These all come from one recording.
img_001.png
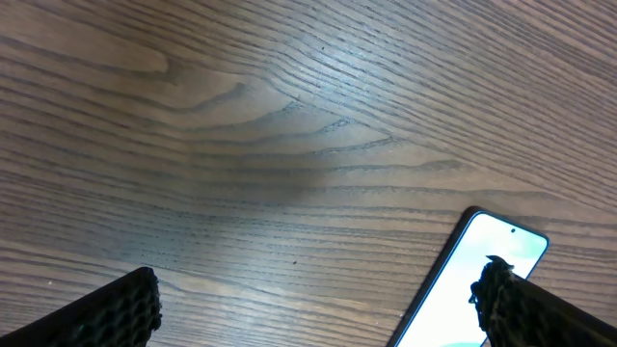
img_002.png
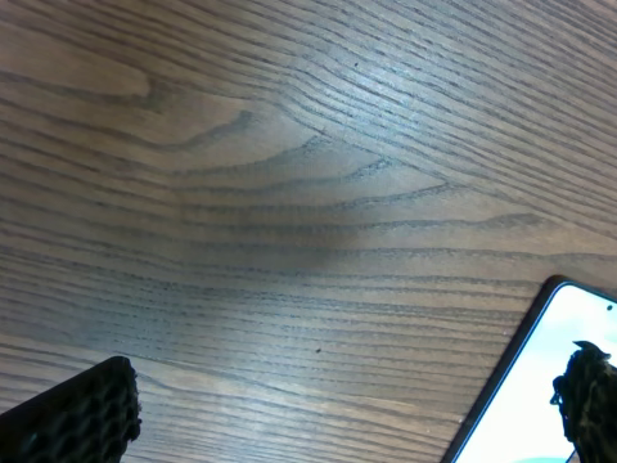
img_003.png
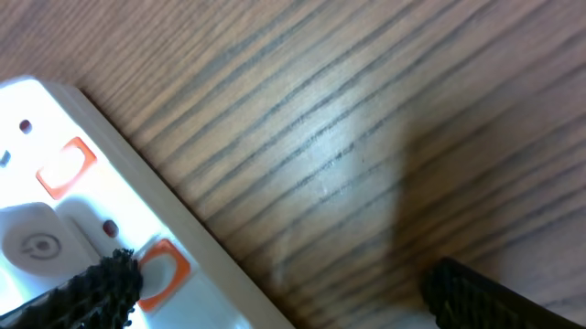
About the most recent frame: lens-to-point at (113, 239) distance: 4.1in.
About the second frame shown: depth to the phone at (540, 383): 8.8in.
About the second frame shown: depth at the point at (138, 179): 7.0in.
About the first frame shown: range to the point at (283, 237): 8.0in.
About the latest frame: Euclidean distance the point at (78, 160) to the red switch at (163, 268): 2.1in.
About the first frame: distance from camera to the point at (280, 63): 6.8in.
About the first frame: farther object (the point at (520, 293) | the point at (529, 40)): The point at (529, 40).
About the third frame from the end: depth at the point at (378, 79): 7.2in.
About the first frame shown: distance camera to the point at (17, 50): 5.9in.
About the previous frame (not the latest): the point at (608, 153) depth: 7.7in.
